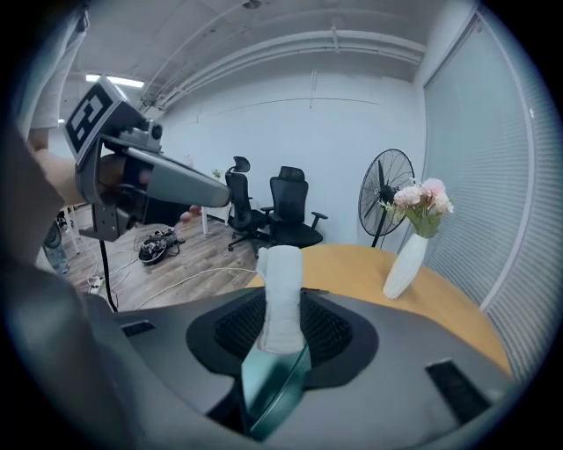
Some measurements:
Q: Between pixel column 214, row 145 and pixel column 186, row 275, how far is it?
[A] 3.8 meters
[B] 2.4 meters
A: B
Q: How much distance separates the camera from pixel column 214, row 145?
[A] 2.2 meters
[B] 1.5 meters
[C] 1.0 meters
[D] 0.7 meters
A: A
Q: What's the camera's distance to pixel column 307, row 209?
[A] 1.8 meters
[B] 3.0 meters
[C] 4.7 meters
A: A
Q: I'm trying to figure out how much farther back pixel column 251, row 272 is than pixel column 189, row 184. Any idea?
[A] 1.4 meters
[B] 0.7 meters
A: A
Q: Does pixel column 325, row 279 fall at a range of less than 0.9 meters from the camera?
[A] Yes
[B] No
A: A
